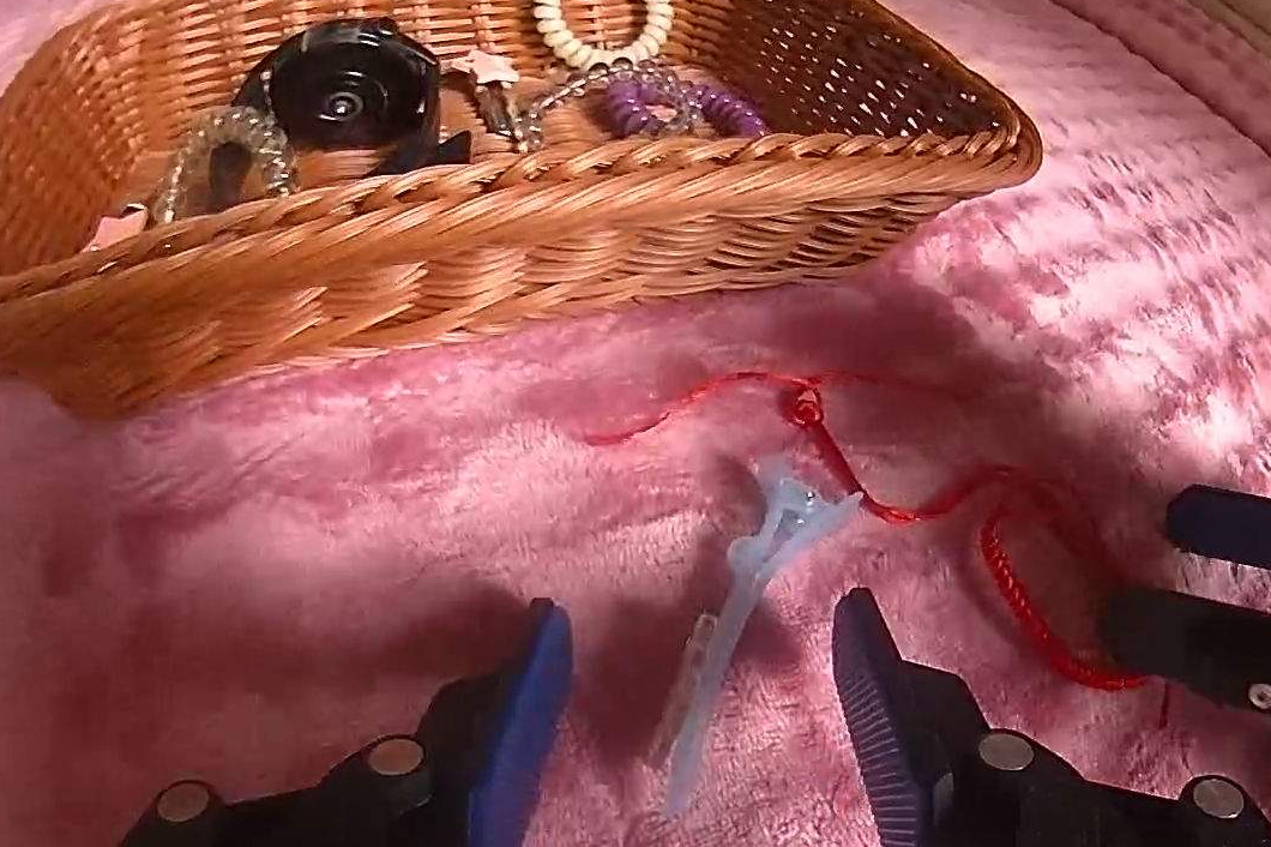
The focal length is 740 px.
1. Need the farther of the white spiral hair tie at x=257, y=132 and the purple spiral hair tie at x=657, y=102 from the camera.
the purple spiral hair tie
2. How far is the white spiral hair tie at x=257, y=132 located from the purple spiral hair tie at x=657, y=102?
0.126 metres
